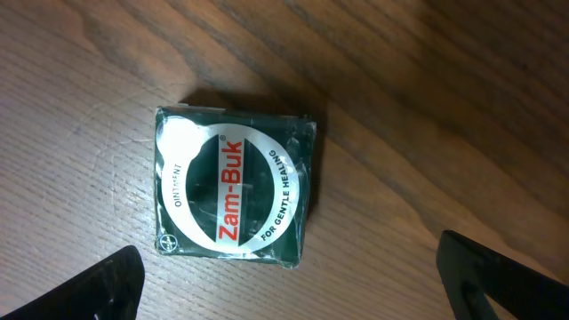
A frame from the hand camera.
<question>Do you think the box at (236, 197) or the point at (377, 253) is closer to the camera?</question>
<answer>the box at (236, 197)</answer>
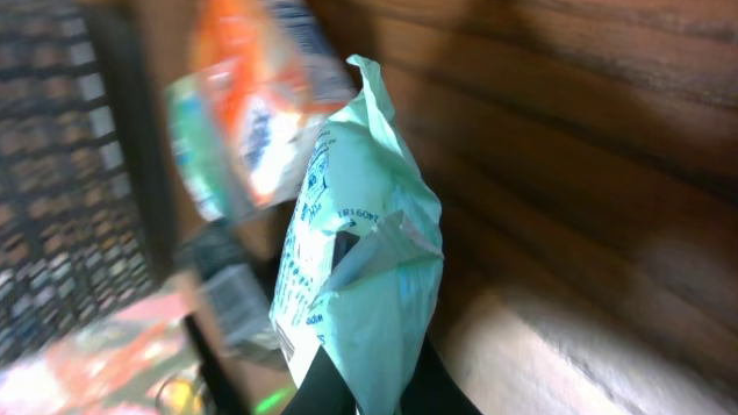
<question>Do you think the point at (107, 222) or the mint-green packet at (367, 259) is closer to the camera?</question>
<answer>the mint-green packet at (367, 259)</answer>
